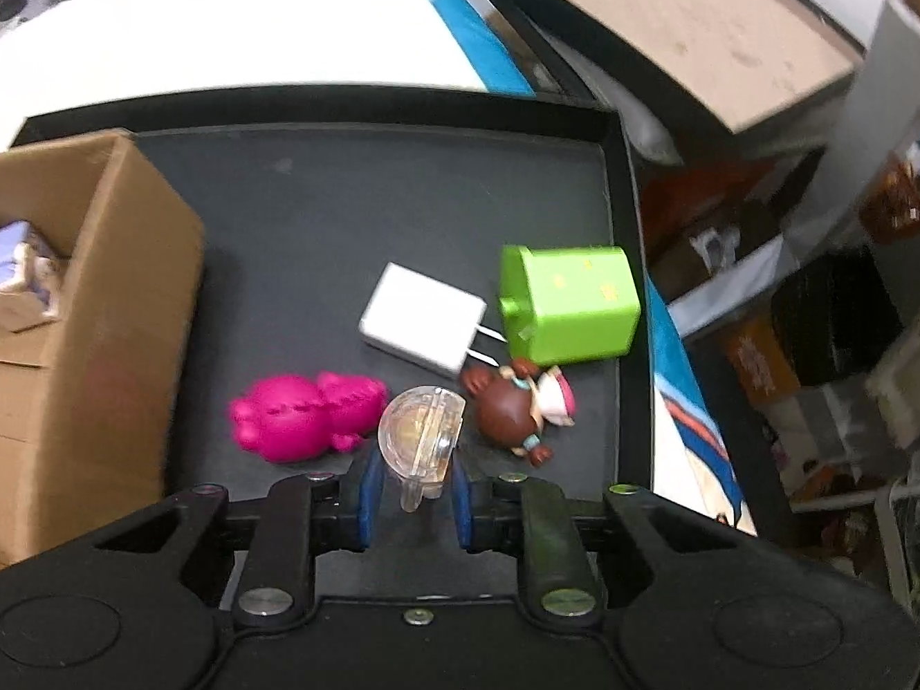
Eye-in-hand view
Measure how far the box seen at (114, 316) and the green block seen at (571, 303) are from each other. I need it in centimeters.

18.4 centimeters.

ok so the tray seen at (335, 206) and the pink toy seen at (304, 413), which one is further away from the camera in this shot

The tray.

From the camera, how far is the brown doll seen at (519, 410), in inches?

8.5 inches.

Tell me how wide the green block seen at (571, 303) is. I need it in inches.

2.5 inches.

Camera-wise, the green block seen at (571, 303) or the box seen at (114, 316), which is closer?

The box.

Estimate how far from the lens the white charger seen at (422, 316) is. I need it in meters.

0.238 meters.

